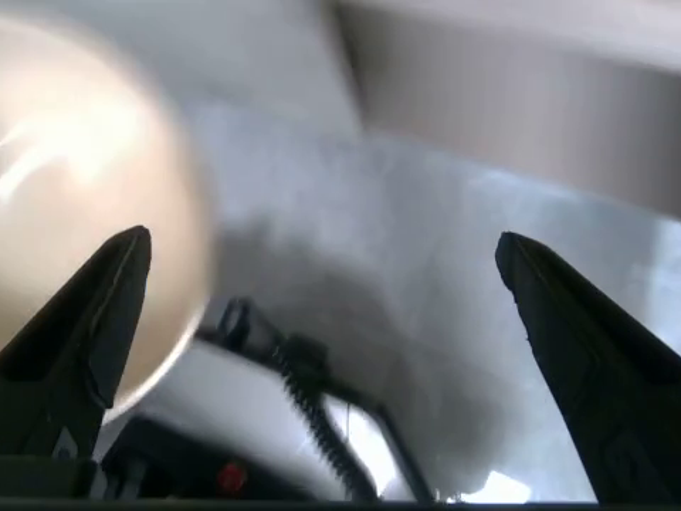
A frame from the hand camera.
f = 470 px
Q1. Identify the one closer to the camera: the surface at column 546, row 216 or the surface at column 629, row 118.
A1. Comparing how far the surface at column 546, row 216 and the surface at column 629, row 118 are from the camera, the nearer is the surface at column 629, row 118.

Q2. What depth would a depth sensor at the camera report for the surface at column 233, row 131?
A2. The scene depth at the surface at column 233, row 131 is 71.3 cm.

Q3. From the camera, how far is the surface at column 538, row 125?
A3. From the look of it, the surface at column 538, row 125 is 51.3 cm from the camera.

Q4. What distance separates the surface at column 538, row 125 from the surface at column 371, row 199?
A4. The distance from the surface at column 538, row 125 to the surface at column 371, row 199 is 23.9 cm.

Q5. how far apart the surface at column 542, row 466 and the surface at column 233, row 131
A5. The surface at column 233, row 131 lies at a distance from the surface at column 542, row 466 of about 64.0 cm.

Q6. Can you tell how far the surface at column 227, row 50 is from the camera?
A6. The scene depth at the surface at column 227, row 50 is 38.0 cm.

